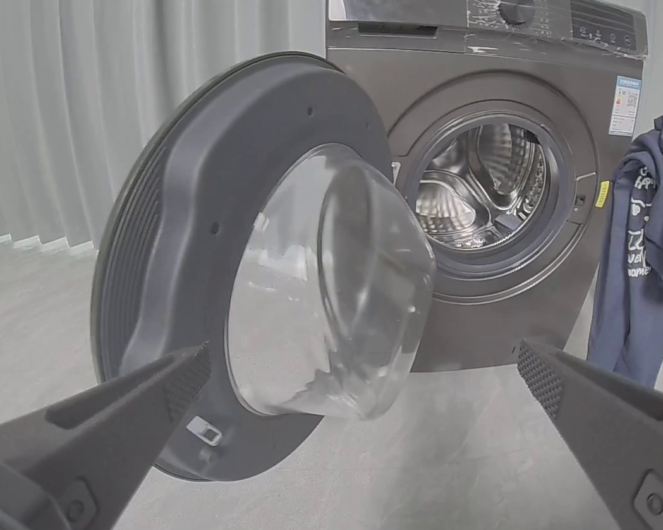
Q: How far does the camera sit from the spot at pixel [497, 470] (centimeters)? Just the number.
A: 58.3
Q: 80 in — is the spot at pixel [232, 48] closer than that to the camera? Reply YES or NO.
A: YES
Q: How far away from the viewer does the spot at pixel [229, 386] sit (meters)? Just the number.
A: 0.257
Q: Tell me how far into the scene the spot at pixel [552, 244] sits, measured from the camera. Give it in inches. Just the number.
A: 23.1
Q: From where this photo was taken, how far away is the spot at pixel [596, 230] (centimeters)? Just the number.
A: 56.0
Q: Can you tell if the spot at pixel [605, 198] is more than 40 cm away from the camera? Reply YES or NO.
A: YES
